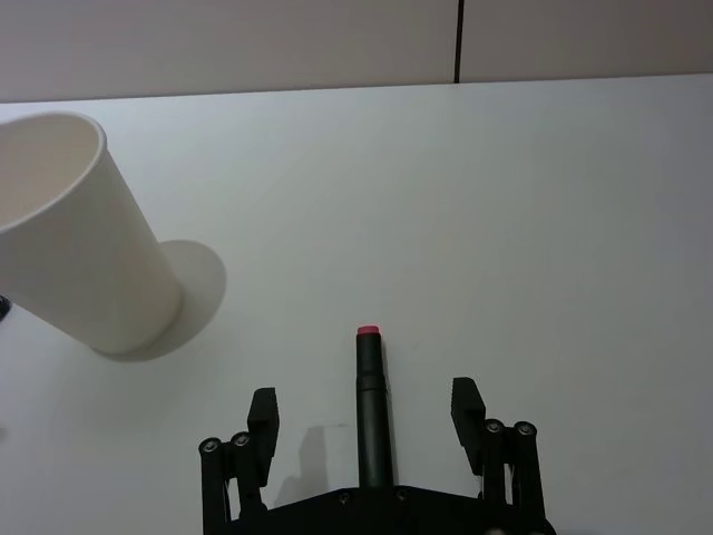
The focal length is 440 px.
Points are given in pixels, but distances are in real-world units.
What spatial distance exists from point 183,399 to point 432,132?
288 millimetres

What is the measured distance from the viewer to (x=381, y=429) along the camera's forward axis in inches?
8.75

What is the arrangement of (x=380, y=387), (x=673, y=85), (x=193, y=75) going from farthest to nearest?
(x=193, y=75), (x=673, y=85), (x=380, y=387)

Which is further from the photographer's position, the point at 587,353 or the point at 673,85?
the point at 673,85

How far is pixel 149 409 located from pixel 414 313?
17.7cm

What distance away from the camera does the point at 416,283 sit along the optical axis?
296mm

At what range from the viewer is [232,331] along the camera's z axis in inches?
11.54

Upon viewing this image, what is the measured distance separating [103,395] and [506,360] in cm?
25.4

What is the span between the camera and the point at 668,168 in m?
0.323

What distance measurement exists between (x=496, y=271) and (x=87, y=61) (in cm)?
44.5

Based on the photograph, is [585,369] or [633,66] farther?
[633,66]

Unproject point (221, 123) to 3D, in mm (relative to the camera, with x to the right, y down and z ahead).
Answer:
(-129, -141, 425)

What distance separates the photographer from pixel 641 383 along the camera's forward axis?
0.792ft

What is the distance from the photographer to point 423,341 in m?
0.273

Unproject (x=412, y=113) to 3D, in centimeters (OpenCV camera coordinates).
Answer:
(5.4, -14.1, 40.0)

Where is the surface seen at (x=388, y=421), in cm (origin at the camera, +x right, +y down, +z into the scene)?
(1.8, 8.1, 23.0)

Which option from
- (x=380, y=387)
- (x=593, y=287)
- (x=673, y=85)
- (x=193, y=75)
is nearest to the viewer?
(x=380, y=387)

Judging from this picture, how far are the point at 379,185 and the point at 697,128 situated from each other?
253 millimetres

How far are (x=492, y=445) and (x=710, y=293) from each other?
0.217 m

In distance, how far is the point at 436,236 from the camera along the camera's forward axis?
1.038ft

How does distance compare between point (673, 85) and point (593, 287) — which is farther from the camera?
point (673, 85)

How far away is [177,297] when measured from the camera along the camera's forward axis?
11.88 inches

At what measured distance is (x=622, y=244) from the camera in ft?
0.961
